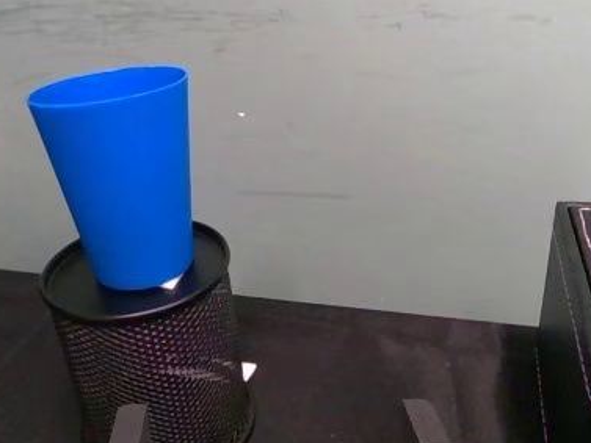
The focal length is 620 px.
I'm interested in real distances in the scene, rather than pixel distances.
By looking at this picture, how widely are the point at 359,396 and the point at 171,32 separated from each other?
0.45 m

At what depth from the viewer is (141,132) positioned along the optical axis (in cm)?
21.6

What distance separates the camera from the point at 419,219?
65.3cm

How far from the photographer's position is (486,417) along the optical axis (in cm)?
30.6

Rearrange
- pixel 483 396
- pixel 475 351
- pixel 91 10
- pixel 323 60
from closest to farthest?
pixel 483 396, pixel 475 351, pixel 323 60, pixel 91 10

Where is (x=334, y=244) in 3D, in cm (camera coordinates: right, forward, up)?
(4.2, 69.6, -2.6)

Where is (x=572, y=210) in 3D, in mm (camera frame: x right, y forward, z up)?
(125, 295, 5)

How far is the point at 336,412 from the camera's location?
0.31m

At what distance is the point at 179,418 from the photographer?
0.26 metres

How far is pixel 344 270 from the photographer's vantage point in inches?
27.89

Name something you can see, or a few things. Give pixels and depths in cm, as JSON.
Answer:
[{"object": "little", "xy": [123, 177], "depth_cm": 22.2}]

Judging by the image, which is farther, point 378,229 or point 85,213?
point 378,229

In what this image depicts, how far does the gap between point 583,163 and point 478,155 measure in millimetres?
89

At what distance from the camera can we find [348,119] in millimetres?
622

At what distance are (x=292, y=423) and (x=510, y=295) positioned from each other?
0.42 meters

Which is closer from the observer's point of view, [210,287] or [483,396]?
[210,287]

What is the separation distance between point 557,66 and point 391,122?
14.9 centimetres

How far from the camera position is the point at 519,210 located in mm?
619
